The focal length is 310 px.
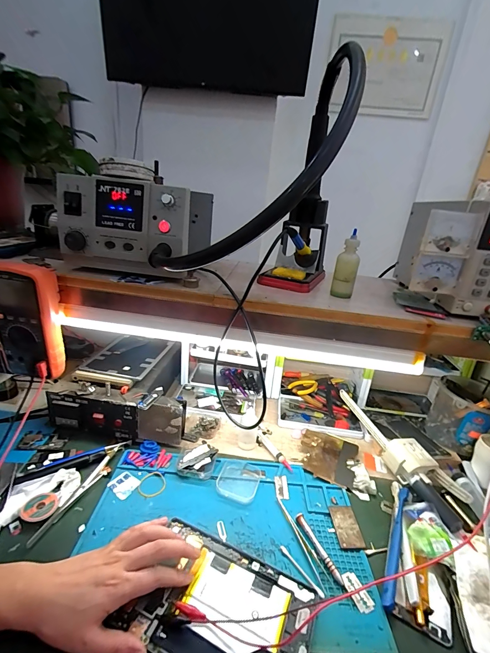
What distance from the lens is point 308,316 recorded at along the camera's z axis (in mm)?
455

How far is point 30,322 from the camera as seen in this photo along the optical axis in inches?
17.88

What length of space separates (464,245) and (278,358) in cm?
40.2

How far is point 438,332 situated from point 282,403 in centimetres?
38.8

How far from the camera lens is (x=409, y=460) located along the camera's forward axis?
0.53 metres

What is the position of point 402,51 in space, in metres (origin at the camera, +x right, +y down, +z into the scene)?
(0.565, -0.987, 1.113)

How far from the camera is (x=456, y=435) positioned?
1.955 ft

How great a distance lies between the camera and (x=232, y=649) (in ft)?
1.02

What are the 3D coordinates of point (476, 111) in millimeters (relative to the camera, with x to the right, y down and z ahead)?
(900, -837, 1204)

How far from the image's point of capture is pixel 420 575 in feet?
1.31

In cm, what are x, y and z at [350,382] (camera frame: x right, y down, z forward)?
(27.4, 14.4, 80.3)

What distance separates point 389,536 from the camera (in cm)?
44.3

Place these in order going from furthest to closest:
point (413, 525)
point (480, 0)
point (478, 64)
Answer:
point (478, 64), point (480, 0), point (413, 525)

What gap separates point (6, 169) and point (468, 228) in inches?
31.60

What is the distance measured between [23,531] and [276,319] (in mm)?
438

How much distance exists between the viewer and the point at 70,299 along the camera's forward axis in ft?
1.59

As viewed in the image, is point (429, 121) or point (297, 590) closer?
point (297, 590)

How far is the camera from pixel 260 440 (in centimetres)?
60.3

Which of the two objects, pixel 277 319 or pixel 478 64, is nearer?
pixel 277 319

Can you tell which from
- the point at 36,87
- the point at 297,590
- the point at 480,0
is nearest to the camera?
the point at 297,590

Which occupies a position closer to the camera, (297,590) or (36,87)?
(297,590)

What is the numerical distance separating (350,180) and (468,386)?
3.664 ft

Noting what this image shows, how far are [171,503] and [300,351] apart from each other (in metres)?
0.30
